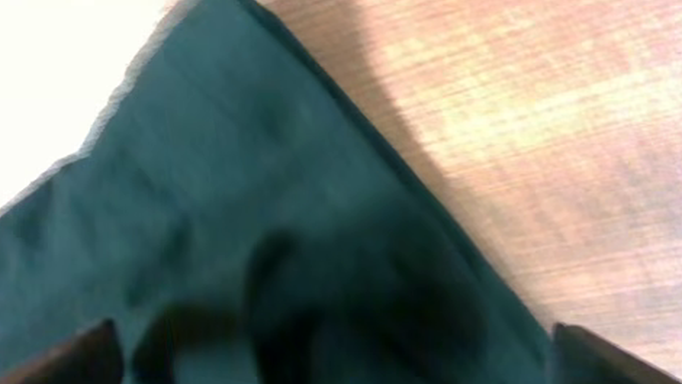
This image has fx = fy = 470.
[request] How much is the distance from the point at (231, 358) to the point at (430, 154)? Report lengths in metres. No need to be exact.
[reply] 0.09 metres
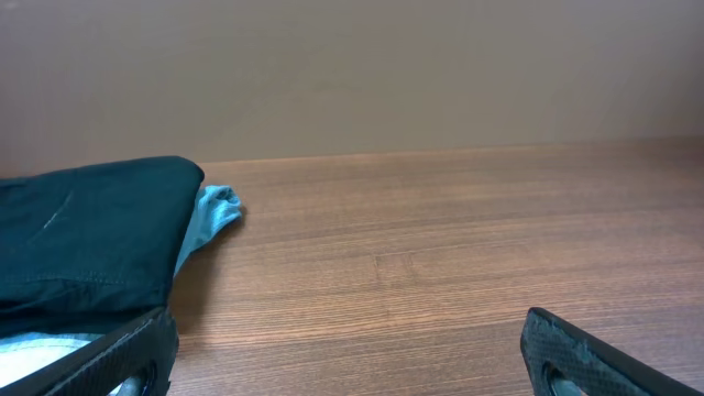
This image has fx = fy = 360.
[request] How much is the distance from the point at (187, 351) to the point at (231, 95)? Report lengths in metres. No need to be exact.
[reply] 0.39 metres
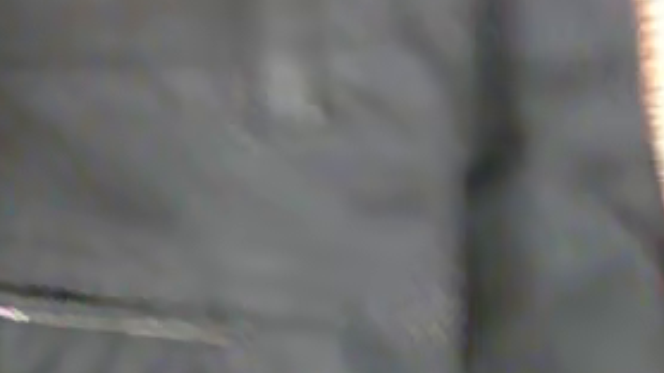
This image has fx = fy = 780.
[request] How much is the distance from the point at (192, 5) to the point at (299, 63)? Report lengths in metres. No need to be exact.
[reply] 0.03 metres
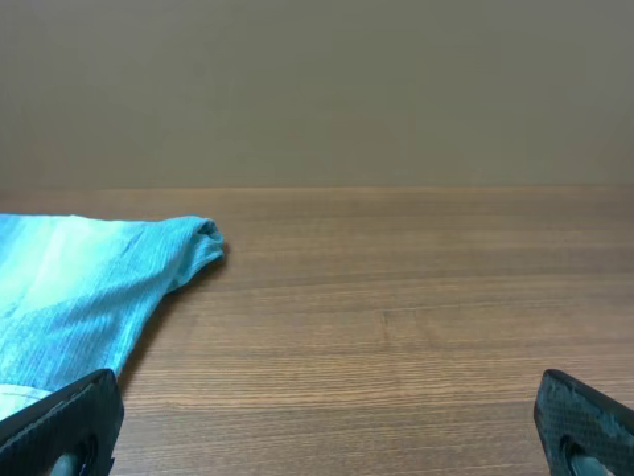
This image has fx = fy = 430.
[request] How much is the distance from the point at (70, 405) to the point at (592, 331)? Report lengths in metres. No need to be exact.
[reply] 0.40 metres
